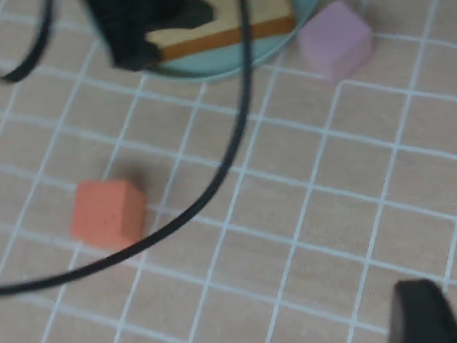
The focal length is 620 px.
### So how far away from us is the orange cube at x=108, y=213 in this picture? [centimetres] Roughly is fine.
40 cm.

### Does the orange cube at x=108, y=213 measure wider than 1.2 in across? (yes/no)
Yes.

